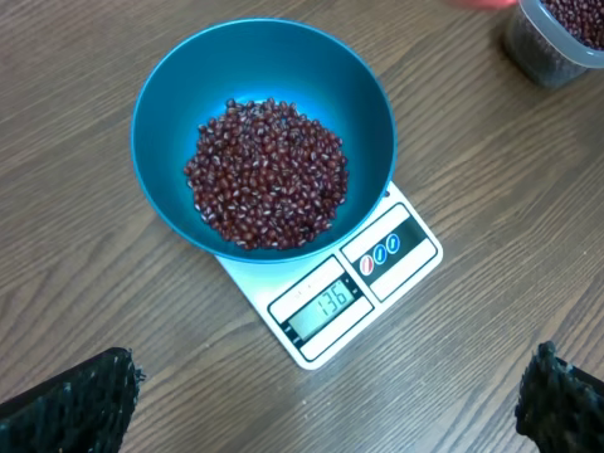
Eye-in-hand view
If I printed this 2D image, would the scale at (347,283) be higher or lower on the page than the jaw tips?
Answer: higher
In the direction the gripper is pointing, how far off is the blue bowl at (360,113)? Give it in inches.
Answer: 9.4
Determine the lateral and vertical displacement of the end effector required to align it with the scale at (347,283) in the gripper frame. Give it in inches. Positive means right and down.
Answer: 0.4, 4.4
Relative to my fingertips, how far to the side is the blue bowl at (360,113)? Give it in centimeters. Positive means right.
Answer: 1.8
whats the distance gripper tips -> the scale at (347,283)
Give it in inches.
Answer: 9.1
